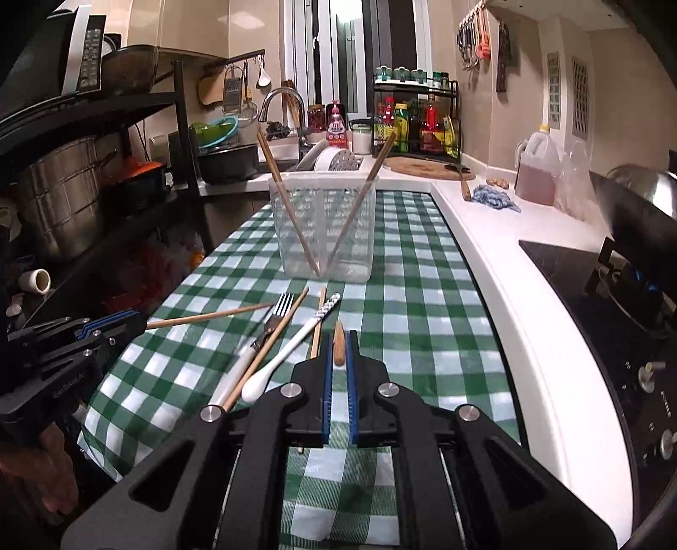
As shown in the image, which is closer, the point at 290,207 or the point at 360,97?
the point at 290,207

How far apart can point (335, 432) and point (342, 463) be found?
0.032 m

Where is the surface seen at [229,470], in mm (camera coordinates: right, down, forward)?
(-33, 59, 58)

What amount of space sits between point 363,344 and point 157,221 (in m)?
0.777

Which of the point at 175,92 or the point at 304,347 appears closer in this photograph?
the point at 304,347

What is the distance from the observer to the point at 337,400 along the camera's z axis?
0.759 ft

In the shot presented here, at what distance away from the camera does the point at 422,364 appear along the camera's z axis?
10.22 inches

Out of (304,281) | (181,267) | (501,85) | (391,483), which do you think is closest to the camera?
(391,483)

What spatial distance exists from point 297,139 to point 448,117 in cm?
71.0

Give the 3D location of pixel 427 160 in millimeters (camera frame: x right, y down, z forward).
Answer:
(361, -472, 935)

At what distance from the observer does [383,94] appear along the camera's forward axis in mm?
978

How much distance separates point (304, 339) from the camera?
0.298m

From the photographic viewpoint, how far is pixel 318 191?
32.7 centimetres

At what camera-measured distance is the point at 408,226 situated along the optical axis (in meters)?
0.555

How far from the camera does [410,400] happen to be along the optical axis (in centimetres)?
7.3

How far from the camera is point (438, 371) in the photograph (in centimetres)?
25.0

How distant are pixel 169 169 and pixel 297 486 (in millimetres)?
1030

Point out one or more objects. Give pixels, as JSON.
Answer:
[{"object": "clear holder", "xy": [323, 233]}]
